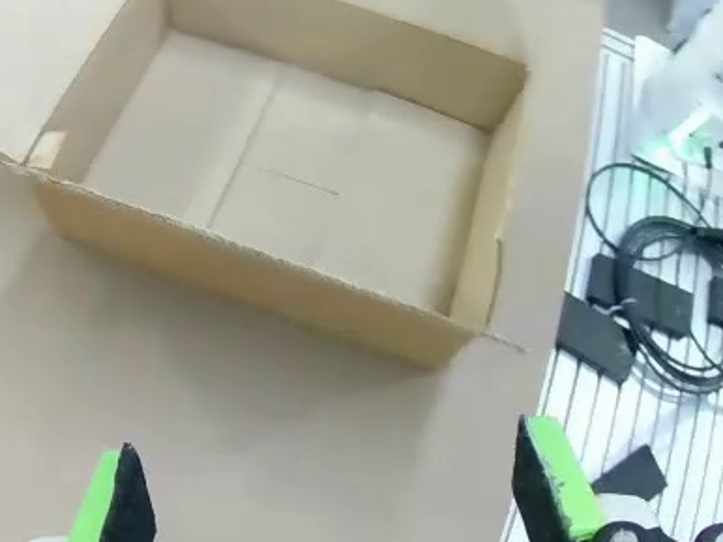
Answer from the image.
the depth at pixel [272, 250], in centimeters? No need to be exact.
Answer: It's roughly 58 centimeters from the lens.
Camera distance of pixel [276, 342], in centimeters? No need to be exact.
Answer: It's roughly 55 centimeters from the lens.
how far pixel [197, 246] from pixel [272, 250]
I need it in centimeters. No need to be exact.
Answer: It's about 11 centimeters.
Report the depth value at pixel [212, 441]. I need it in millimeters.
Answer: Looks like 509 millimeters.
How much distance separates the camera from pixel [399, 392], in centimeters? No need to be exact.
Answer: The depth is 55 centimeters.
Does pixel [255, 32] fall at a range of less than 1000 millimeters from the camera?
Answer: yep
